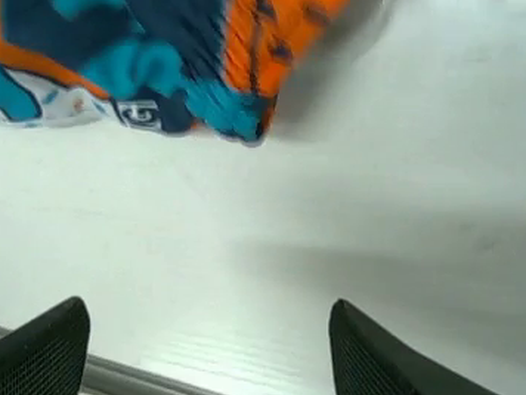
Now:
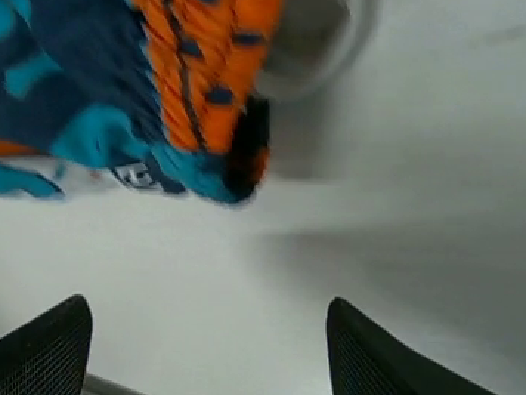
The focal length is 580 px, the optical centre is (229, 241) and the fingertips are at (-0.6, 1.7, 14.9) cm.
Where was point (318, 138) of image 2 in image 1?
[311, 108]
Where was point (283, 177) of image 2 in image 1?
[273, 134]
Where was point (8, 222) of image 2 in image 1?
out of view
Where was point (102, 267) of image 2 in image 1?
[38, 206]
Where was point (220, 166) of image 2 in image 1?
[263, 107]
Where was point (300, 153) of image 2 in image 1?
[291, 117]
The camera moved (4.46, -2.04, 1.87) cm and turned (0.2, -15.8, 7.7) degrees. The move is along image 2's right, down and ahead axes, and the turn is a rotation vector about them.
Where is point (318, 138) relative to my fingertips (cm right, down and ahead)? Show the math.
In image 1: (311, 108)
Lens distortion: small
Without the rotation = (311, 108) rotated by (-0.2, 15.8, -7.7) degrees = (464, 78)
Parallax in x = 464 − 318 = 146 px
Pixels from centre = 464 − 229 = 235 px
Depth = (focal length × move right − pixels from centre × move ahead) ÷ parallax = (580 × 4.46 − 235 × 1.87) ÷ 146 = (2586.8 − 439.45) ÷ 146 = 2147.35 ÷ 146 = 14.7 cm
Right of the camera = (x − centre x) × depth ÷ focal length = (318 − 229) × 14.7 ÷ 580 = 2.3 cm
Down from the camera = (y − centre y) × depth ÷ focal length = (138 − 241) × 14.7 ÷ 580 = -2.6 cm
From the fingertips = (right, down, depth) − fingertips = (2.3, -2.6, 14.7) − (-0.6, 1.7, 14.9) = (2.9, -4.3, -0.2) cm
Between the fingers? no
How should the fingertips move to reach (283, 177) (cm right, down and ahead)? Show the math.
In image 1: (273, 134)
Lens distortion: small
Without the rotation = (273, 134) rotated by (-0.2, 15.8, -7.7) degrees = (425, 114)
Parallax in x = 425 − 283 = 142 px
Pixels from centre = 425 − 229 = 196 px
Depth = (focal length × move right − pixels from centre × move ahead) ÷ parallax = (580 × 4.46 − 196 × 1.87) ÷ 142 = (2586.8 − 366.52) ÷ 142 = 2220.28 ÷ 142 = 15.6 cm
Right of the camera = (x − centre x) × depth ÷ focal length = (283 − 229) × 15.6 ÷ 580 = 1.5 cm
Down from the camera = (y − centre y) × depth ÷ focal length = (177 − 241) × 15.6 ÷ 580 = -1.7 cm
From the fingertips = (right, down, depth) − fingertips = (1.5, -1.7, 15.6) − (-0.6, 1.7, 14.9) = (2.1, -3.4, 0.7) cm
Between the fingers? no
